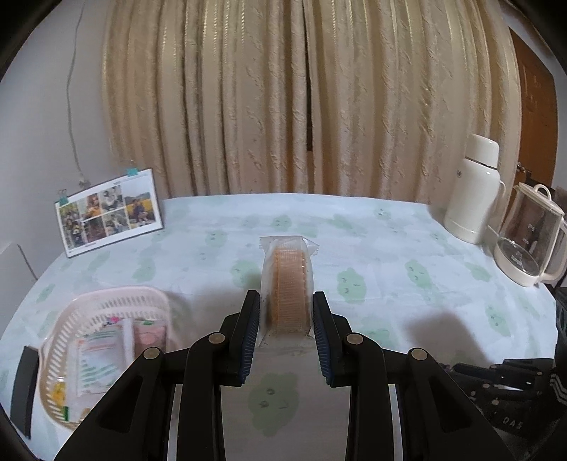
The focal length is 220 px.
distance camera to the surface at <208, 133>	79.2 centimetres
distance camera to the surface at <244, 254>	36.1 centimetres
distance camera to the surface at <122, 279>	29.5 centimetres
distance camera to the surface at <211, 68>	62.7 centimetres
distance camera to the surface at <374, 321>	23.7 centimetres
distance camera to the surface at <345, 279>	30.4 centimetres
